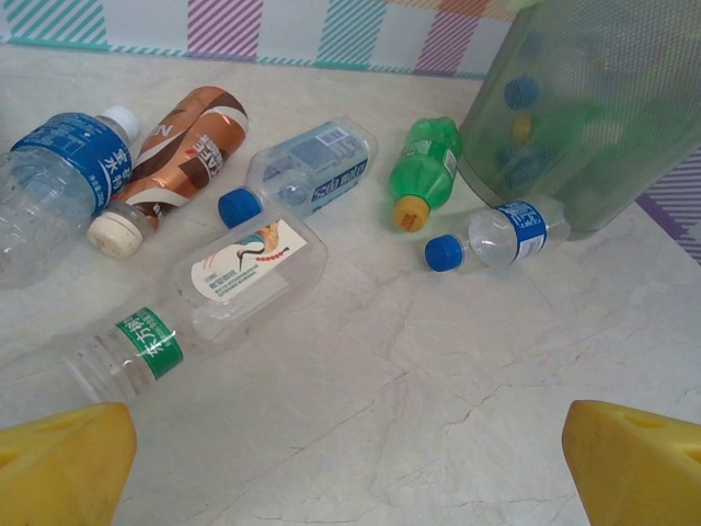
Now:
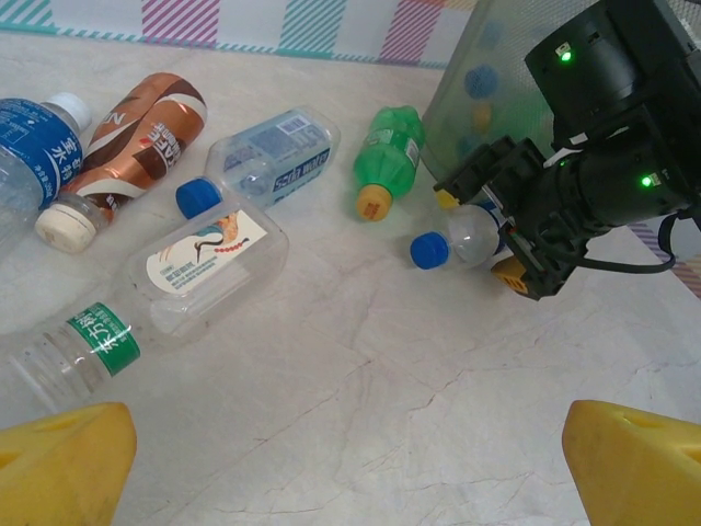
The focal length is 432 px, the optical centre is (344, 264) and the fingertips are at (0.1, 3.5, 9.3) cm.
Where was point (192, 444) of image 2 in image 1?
[231, 449]
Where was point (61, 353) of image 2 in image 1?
[111, 355]
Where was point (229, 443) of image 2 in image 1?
[266, 450]
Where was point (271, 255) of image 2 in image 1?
[309, 265]
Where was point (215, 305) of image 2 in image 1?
[255, 312]
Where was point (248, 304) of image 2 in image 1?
[286, 312]
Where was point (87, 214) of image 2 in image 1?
[135, 221]
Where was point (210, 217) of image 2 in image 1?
[252, 226]
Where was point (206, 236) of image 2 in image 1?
[248, 245]
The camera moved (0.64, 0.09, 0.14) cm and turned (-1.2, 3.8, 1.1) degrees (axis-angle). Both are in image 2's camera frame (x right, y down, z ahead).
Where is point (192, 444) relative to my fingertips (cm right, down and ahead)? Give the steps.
Same point in image 1: (231, 449)
Lens distortion: small, but the point shifts too little to triangulate reliably
Depth by eye ≈ 24.9 cm
Right of the camera = (x - centre x) × depth / focal length = (192 - 344) × 24.9 / 432 = -8.8 cm
Down from the camera = (y - centre y) × depth / focal length = (444 - 264) × 24.9 / 432 = 10.4 cm
Offset = (right, down, depth) - fingertips = (-8.8, 10.4, 24.9) - (0.1, 3.5, 9.3) = (-8.9, 6.9, 15.6) cm
Between the fingers? no
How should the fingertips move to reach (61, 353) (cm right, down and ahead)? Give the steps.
Same point in image 1: (111, 355)
Lens distortion: small
Corrected for the turn = (111, 355) rotated by (1.2, -3.8, -1.1) degrees = (76, 354)
Parallax in x = 76 - 61 = 15 px
Pixels from centre = 76 - 344 = -268 px
Depth = (focal length × move right - pixels from centre × move ahead) / parallax = (432 × 0.64 - (-268) × 0.14) / 15 = (276.48 - (-37.52)) / 15 = 314 / 15 = 20.9 cm
Right of the camera ≈ -13.9 cm
Down from the camera ≈ 4.4 cm
Offset = (right, down, depth) - fingertips = (-13.9, 4.4, 20.9) - (0.1, 3.5, 9.3) = (-14.0, 0.9, 11.6) cm
Between the fingers? no
